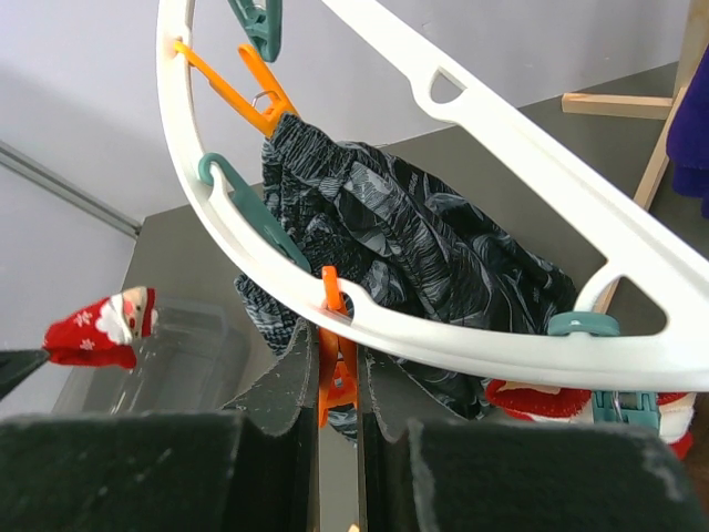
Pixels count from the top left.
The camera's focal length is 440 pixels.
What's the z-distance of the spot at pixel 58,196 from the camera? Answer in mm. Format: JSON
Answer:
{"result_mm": 875}
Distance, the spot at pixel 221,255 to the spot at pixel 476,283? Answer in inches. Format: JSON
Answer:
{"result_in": 24.0}
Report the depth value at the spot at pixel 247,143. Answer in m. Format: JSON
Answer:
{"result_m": 0.746}
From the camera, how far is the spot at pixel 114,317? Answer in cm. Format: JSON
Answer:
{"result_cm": 56.8}
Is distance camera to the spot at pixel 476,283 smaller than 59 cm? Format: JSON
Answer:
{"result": true}
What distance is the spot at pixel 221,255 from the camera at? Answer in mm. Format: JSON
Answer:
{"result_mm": 803}
